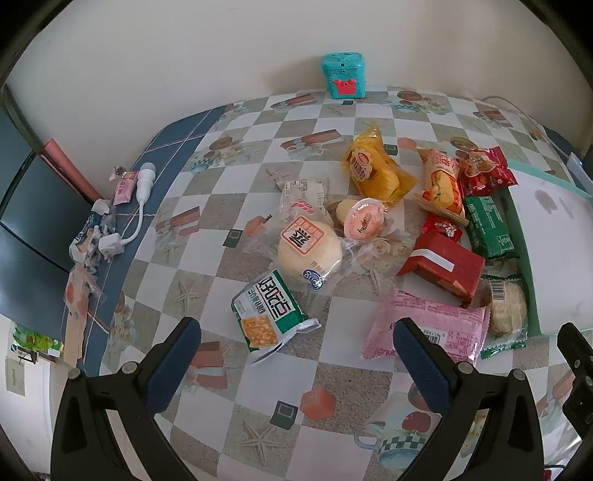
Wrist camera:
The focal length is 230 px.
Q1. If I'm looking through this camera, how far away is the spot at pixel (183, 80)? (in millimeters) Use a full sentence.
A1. From where the picture was taken, the spot at pixel (183, 80) is about 422 mm away.

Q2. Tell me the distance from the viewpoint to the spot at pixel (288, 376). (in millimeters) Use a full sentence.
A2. Measured from the camera, the spot at pixel (288, 376) is 180 mm away.

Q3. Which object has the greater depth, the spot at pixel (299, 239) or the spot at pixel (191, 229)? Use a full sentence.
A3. Checking the spot at pixel (299, 239) against the spot at pixel (191, 229), the farther from the camera turns out to be the spot at pixel (191, 229).

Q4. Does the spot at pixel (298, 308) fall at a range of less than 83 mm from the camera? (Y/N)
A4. N

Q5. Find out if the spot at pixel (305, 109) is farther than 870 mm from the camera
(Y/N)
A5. N

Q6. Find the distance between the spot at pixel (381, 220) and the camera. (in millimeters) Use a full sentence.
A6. The distance between the lens and the spot at pixel (381, 220) is 214 mm.

